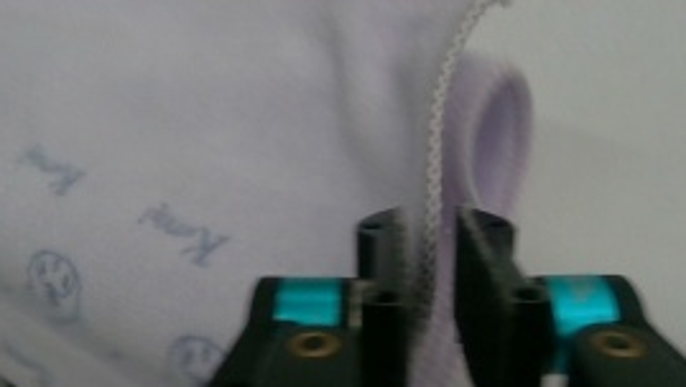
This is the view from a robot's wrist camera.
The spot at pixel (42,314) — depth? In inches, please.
5.8 in.
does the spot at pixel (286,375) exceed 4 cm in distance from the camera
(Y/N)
Y.
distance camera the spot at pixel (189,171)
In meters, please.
I'd estimate 0.158 m.
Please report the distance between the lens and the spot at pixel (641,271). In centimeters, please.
13.1 cm.
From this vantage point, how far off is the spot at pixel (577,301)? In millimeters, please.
About 74 mm.
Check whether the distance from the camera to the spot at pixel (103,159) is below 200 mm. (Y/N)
Y.
